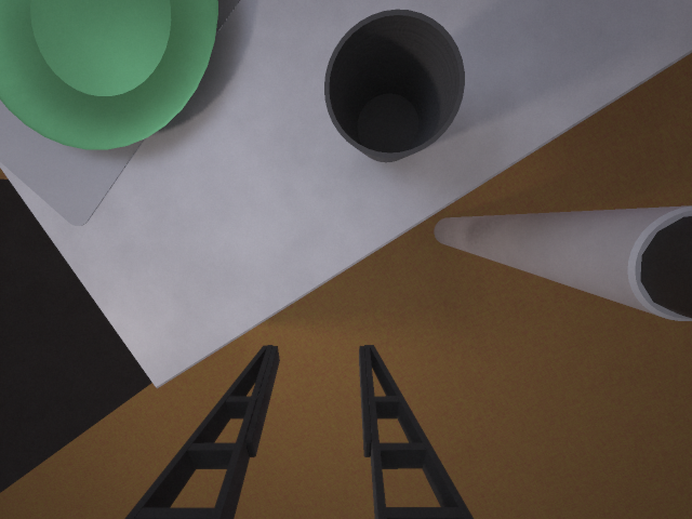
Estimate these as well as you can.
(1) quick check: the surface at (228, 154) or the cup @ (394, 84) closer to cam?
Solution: That would be the cup @ (394, 84).
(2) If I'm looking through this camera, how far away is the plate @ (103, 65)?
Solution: 10.4 inches.
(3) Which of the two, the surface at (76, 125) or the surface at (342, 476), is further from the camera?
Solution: Farther: the surface at (342, 476)
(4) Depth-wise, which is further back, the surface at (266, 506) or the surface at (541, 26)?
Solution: The surface at (266, 506) is the more distant one.
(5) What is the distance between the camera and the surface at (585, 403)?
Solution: Its depth is about 40.2 inches.
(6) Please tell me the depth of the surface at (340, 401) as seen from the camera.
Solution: I'd estimate 43.6 inches.
